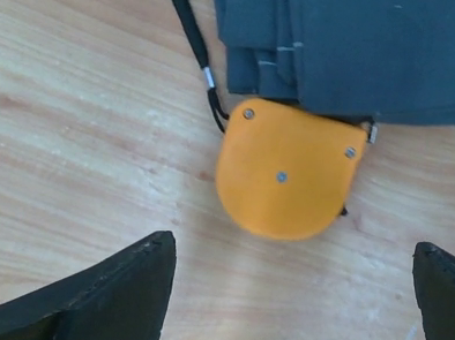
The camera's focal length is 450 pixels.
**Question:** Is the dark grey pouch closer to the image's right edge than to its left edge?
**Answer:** yes

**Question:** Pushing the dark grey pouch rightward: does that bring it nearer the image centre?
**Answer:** no

